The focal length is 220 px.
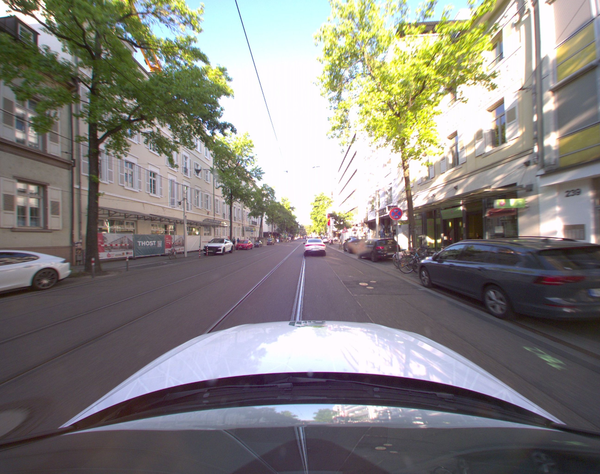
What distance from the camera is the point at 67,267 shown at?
8.38m

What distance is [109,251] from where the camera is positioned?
15.5m

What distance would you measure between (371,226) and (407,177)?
2614 centimetres

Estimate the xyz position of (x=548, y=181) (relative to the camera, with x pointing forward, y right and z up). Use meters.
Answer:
(7.85, 8.55, 1.87)

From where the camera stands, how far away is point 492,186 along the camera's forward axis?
10479 mm

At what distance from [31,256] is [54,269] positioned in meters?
0.76

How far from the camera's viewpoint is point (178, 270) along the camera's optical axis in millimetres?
11213

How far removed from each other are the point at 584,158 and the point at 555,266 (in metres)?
6.75

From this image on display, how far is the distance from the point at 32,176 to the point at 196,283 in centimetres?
1199

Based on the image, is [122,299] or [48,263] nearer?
[122,299]

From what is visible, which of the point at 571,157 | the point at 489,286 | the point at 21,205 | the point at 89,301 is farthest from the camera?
the point at 21,205

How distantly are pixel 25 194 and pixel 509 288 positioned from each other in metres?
19.7

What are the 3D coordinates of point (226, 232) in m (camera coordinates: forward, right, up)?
(39.32, -13.69, 0.65)

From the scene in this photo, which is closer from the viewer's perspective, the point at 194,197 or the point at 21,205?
the point at 21,205

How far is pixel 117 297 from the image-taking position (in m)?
6.07

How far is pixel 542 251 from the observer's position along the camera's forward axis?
379 cm

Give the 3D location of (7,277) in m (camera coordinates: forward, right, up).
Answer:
(6.68, -8.82, -1.23)

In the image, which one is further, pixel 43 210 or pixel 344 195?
pixel 344 195

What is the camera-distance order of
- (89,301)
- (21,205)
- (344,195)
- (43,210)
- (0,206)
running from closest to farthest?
(89,301) < (0,206) < (21,205) < (43,210) < (344,195)

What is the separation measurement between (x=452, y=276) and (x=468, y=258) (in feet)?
2.03

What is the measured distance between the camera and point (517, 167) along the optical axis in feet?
30.0

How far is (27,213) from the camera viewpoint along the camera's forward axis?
43.7 ft

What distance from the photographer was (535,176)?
839cm
